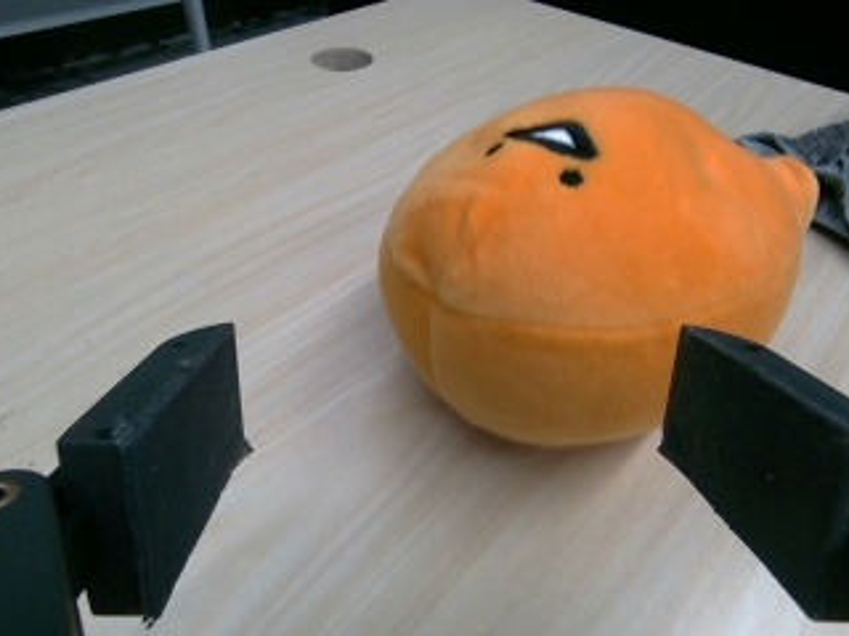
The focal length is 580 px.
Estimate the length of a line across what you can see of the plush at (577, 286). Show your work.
Real size ≈ 11.5 cm
Edges: (506, 438), (665, 99)
Apparent size = √((665 - 506)² + (438 - 99)²) = 374 px
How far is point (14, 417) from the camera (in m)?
0.21
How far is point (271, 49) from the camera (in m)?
0.48
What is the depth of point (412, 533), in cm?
18.7
